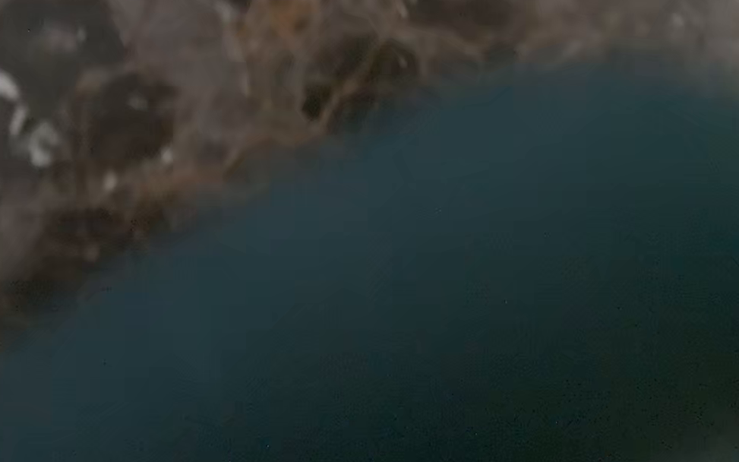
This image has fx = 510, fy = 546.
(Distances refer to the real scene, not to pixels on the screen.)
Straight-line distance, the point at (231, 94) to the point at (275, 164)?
A string stretched from the point at (231, 94) to the point at (275, 164) would measure 0.4 in.
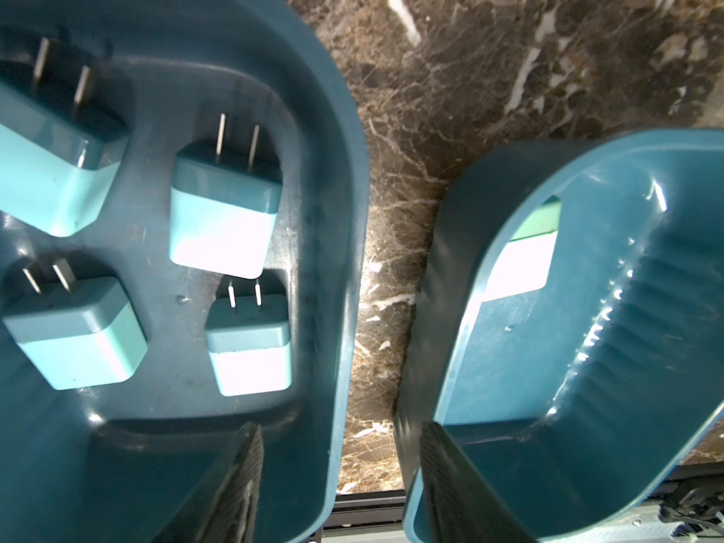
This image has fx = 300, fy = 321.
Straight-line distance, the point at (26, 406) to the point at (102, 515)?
A string stretched from the point at (26, 406) to the point at (102, 515) would measure 2.8 in.
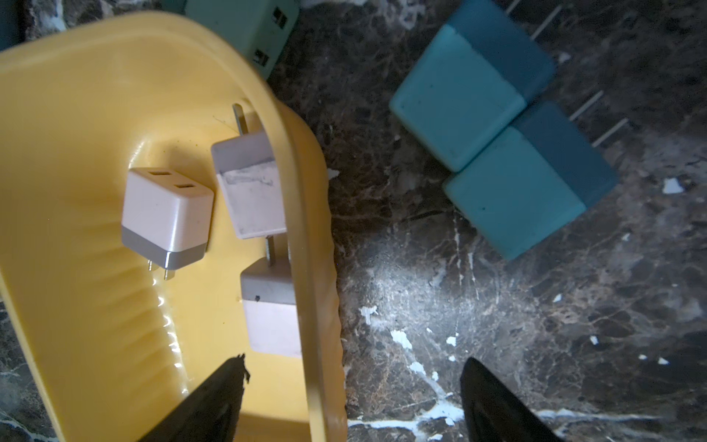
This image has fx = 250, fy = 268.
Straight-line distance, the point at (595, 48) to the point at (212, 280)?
A string stretched from the point at (595, 48) to the point at (212, 280) would measure 9.1 in.
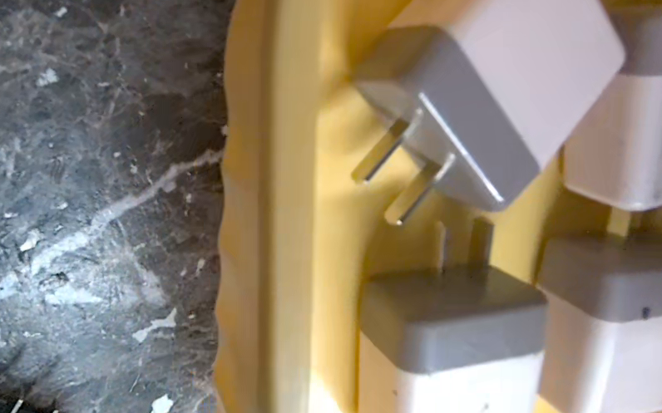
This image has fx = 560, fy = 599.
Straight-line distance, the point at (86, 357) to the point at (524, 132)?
A string stretched from the point at (86, 357) to the point at (524, 132) would measure 6.7 in.
